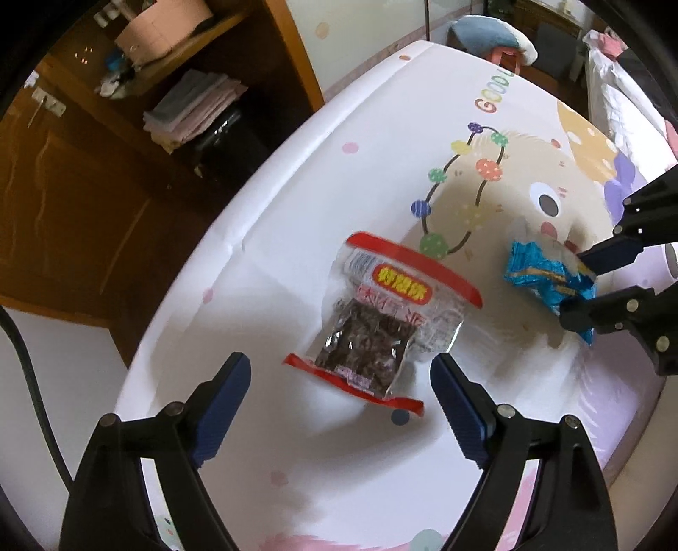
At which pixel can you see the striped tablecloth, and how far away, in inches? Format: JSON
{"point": null, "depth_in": null}
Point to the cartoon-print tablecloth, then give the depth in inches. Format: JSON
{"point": [296, 444], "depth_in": 5.4}
